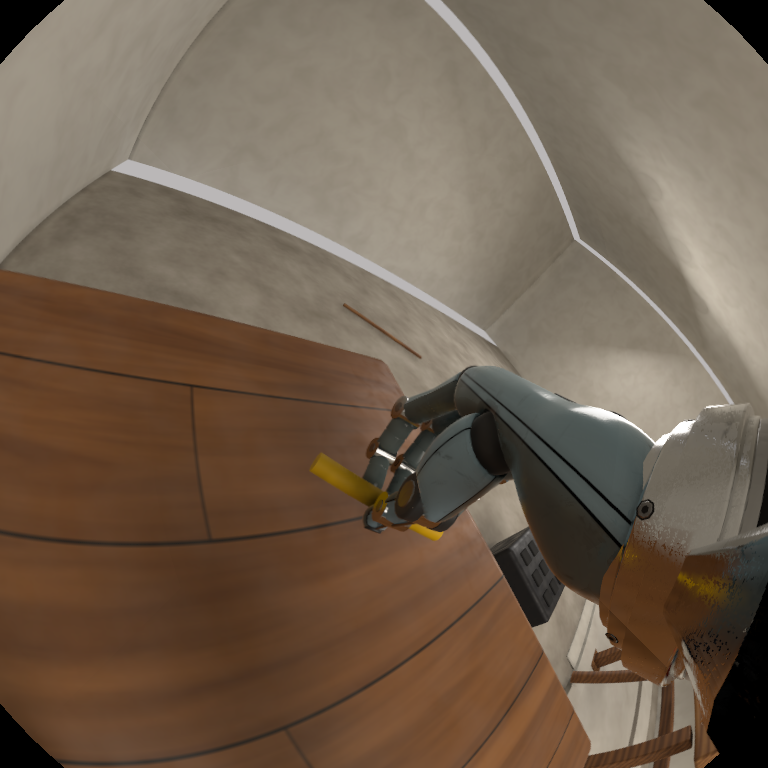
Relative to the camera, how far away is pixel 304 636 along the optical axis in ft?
0.425

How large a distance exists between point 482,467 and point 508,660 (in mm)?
268

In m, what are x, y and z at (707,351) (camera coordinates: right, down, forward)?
(6.534, -0.656, 3.512)

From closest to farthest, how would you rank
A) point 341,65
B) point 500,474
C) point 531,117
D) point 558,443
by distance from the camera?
point 558,443 < point 500,474 < point 341,65 < point 531,117

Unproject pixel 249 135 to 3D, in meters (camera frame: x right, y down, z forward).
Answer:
(-1.539, -2.844, 2.370)

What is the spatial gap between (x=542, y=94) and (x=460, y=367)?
417.2cm

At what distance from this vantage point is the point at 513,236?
5334 millimetres

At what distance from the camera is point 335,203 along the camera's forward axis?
358.3 cm

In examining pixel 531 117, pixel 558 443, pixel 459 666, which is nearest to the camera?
pixel 558 443

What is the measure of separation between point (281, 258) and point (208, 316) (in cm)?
255.4

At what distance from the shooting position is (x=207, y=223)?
201.3 cm

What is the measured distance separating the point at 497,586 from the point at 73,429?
0.394 meters

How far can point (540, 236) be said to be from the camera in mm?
5598

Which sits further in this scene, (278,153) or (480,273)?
(480,273)

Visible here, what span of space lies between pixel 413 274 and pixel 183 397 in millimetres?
5453

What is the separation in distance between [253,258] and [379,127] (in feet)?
8.523

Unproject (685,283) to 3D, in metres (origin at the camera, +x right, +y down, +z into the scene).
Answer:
(5.087, -1.696, 3.037)

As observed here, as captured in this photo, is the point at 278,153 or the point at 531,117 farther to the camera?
the point at 531,117

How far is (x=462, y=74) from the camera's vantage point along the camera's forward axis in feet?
7.955

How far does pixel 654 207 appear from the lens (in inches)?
97.97

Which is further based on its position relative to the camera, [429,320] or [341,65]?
[429,320]

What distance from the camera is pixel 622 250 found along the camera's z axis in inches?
176.39

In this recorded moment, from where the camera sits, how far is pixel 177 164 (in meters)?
2.211
